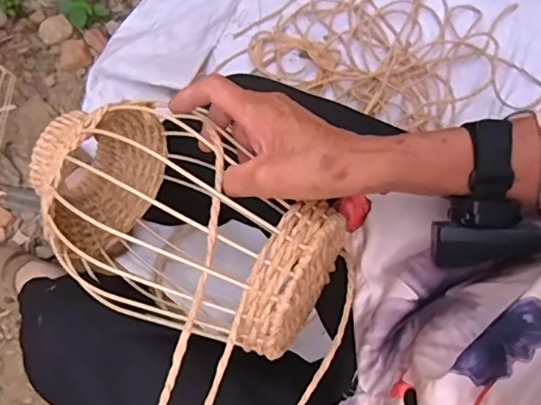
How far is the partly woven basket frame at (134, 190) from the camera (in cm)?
42.7
